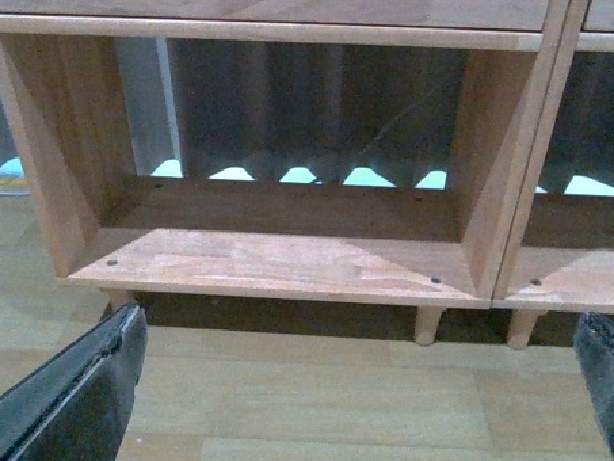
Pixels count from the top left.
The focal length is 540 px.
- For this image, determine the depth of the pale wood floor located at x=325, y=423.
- Approximately 69.9 cm.
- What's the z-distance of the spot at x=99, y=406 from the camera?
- Its depth is about 8.4 cm.
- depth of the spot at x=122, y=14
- Somewhere near 51.7 cm.
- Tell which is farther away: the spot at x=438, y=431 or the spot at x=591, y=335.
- That would be the spot at x=438, y=431.
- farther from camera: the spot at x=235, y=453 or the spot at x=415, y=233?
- Probably the spot at x=415, y=233.
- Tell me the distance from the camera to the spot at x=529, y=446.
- About 67.3 cm.
